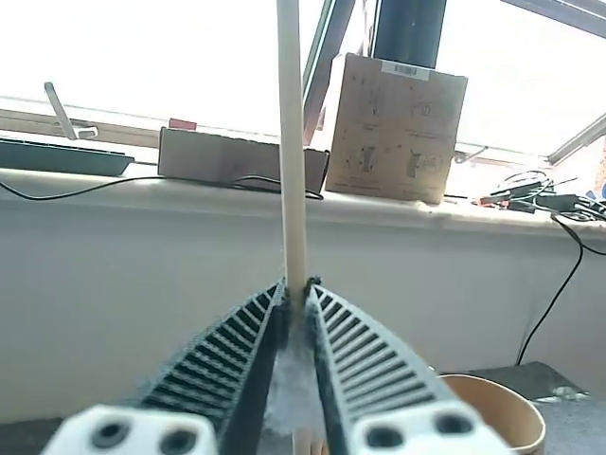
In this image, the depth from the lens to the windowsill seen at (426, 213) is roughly 23 inches.
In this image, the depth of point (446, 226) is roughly 23 inches.
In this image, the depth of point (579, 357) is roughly 31 inches.
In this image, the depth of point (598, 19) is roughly 35 inches.
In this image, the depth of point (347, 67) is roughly 21 inches.
